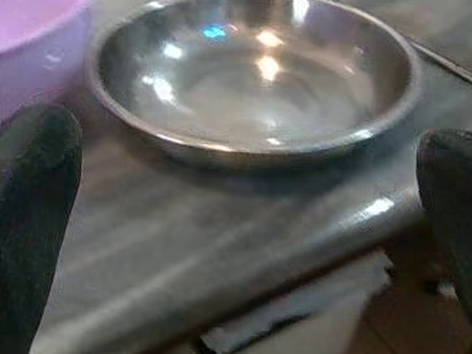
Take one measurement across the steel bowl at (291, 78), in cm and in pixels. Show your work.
True span ≈ 15.0 cm
Endpoints: (89, 78), (421, 78)
Span in pixels = 421 − 89 = 332 px
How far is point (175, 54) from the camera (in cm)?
27.8
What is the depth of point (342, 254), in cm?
19.6
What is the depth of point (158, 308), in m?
0.169
